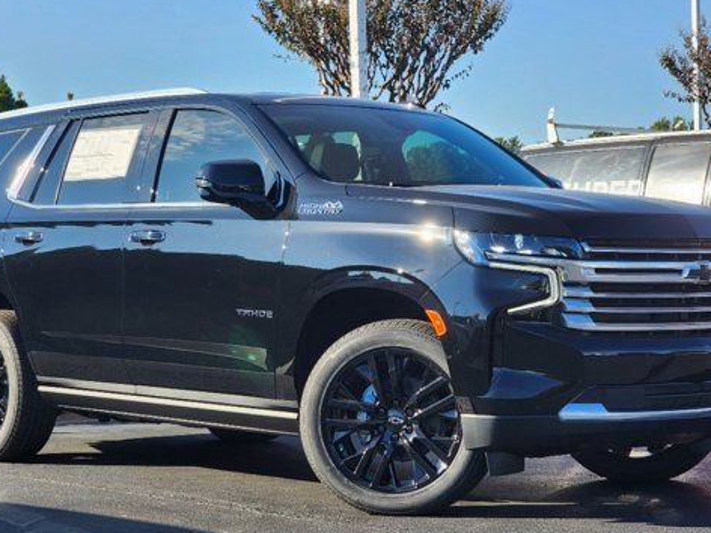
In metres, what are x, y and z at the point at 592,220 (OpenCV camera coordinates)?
(0.97, -0.19, 5.65)

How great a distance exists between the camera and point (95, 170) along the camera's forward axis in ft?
24.4

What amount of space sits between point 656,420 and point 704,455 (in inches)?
49.4

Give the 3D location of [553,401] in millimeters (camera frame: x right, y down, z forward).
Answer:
(795, 541, 5533)

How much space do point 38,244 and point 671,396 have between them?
358 centimetres

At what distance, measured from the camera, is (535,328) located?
553cm

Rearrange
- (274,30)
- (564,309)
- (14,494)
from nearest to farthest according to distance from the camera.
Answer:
(564,309), (14,494), (274,30)

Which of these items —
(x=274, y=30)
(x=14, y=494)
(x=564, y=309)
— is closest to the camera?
(x=564, y=309)

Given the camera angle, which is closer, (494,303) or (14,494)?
(494,303)

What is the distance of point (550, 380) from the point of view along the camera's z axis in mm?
5523

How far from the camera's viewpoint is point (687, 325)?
5790 millimetres

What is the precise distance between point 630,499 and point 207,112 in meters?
2.84

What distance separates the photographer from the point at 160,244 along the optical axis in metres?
6.81

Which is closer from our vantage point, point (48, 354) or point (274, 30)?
point (48, 354)

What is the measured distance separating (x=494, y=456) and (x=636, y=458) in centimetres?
156

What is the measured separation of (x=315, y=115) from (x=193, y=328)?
49.3 inches

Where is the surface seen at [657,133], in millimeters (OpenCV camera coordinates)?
(2660, -1174, 12198)

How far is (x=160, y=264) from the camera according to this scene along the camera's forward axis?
268 inches

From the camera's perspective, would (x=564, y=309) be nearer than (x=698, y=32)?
Yes

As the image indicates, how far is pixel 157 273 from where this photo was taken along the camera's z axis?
681cm

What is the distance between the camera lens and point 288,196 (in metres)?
6.39

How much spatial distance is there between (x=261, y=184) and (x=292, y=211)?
197mm

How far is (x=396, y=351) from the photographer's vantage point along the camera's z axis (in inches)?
233
